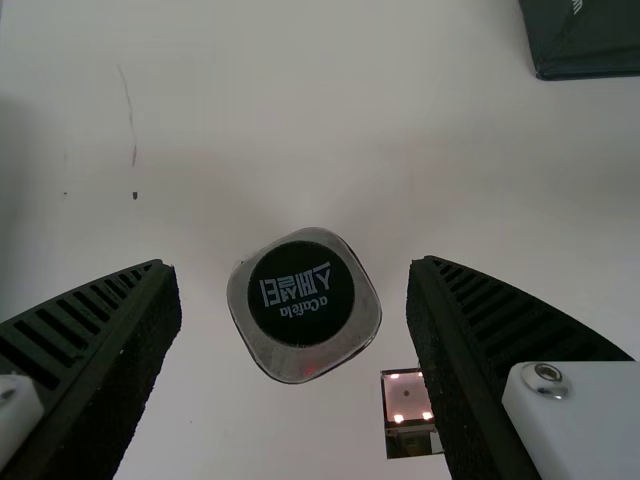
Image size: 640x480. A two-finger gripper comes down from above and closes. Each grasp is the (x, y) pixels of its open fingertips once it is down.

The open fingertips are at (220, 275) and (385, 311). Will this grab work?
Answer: Yes

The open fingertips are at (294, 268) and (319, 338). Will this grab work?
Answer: No

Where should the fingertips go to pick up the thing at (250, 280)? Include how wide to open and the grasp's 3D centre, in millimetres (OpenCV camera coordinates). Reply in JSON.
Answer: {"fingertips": [[228, 363], [376, 262]], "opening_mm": 76, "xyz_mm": [-7, 33, 167]}

